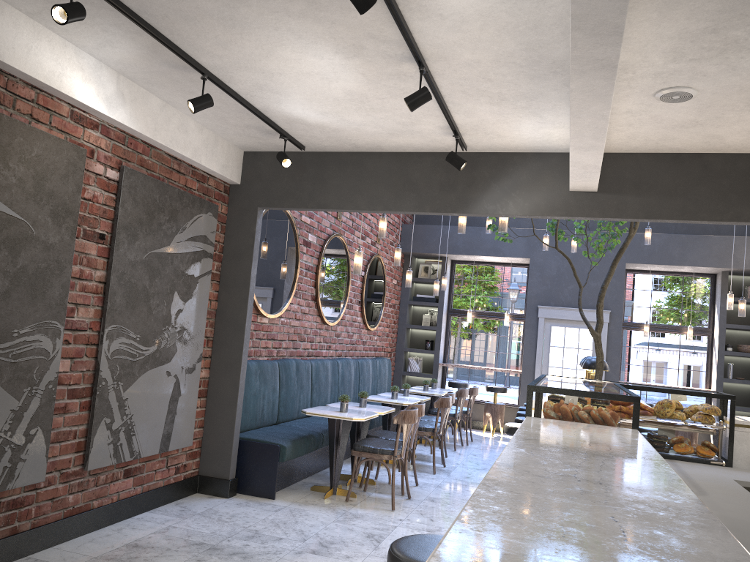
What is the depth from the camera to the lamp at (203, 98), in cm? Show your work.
Edge pixels: (202, 75), (211, 107)
True span across the view ≈ 19.9 cm
Apparent span = √((211 - 202)² + (107 - 75)²) = 33 px
Focal length ≈ 650 px
Distance from the camera = focal length · true span / apparent span = 650 · 19.9 / 33 = 392.0 cm
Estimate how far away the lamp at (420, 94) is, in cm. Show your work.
Edge pixels: (423, 66), (405, 103)
True span across the view ≈ 22.5 cm
Apparent span = √((423 - 405)² + (103 - 66)²) = 41 px
Distance from the camera = focal length · true span / apparent span = 650 · 22.5 / 41 = 356.7 cm
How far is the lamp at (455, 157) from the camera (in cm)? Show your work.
Edge pixels: (458, 137), (447, 162)
True span across the view ≈ 19.5 cm
Apparent span = √((458 - 447)² + (162 - 137)²) = 27 px
Distance from the camera = focal length · true span / apparent span = 650 · 19.5 / 27 = 469.4 cm
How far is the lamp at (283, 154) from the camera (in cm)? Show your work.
Edge pixels: (282, 139), (288, 167)
True span across the view ≈ 22.9 cm
Apparent span = √((288 - 282)² + (167 - 139)²) = 29 px
Distance from the camera = focal length · true span / apparent span = 650 · 22.9 / 29 = 513.3 cm
